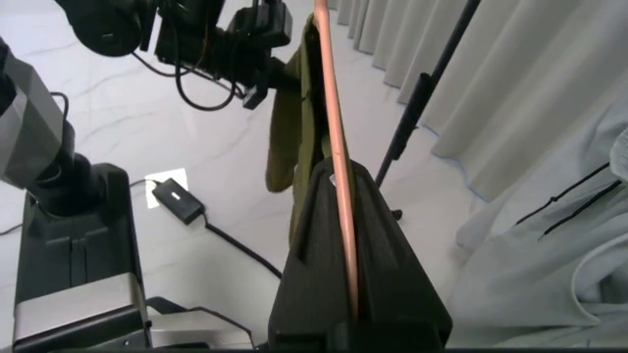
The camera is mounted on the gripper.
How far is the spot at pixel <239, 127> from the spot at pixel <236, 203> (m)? 0.44 m
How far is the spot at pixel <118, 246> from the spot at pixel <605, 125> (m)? 0.79 m
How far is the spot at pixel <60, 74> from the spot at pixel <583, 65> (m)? 2.22 m
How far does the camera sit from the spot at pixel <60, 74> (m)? 1.59 m
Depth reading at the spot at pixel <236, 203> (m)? 1.34 m
